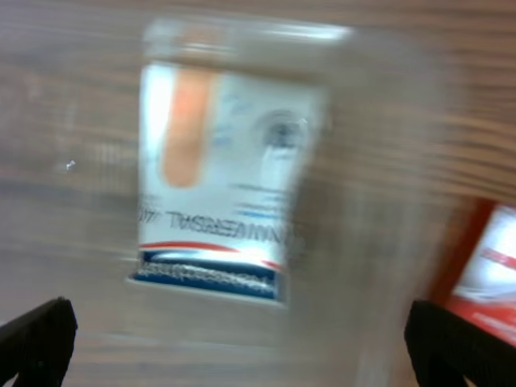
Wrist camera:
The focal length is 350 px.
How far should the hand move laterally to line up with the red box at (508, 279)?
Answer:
14.2cm right
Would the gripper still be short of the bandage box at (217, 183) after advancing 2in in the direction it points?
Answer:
Yes
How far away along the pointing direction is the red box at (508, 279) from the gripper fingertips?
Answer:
7.4cm
